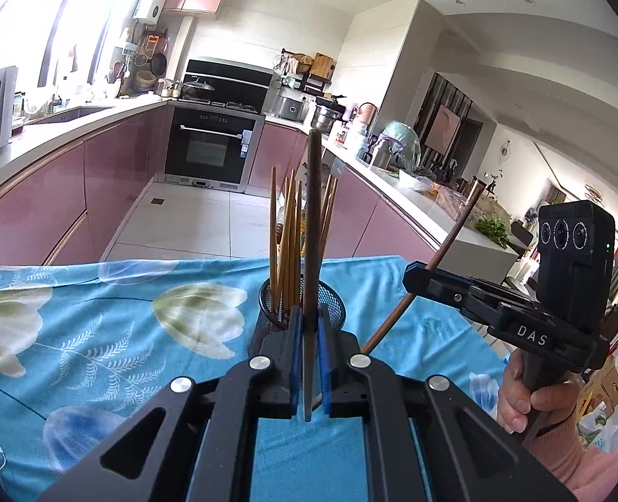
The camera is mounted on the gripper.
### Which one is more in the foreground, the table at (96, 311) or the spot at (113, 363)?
The spot at (113, 363)

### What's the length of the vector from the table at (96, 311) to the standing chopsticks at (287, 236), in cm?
26.2 cm

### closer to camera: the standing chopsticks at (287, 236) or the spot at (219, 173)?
The standing chopsticks at (287, 236)

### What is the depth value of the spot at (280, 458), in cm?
18.7 cm

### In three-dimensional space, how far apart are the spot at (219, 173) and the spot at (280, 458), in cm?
239.8 cm

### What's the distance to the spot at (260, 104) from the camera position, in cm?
229.4 cm

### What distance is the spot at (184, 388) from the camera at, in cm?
6.4 cm

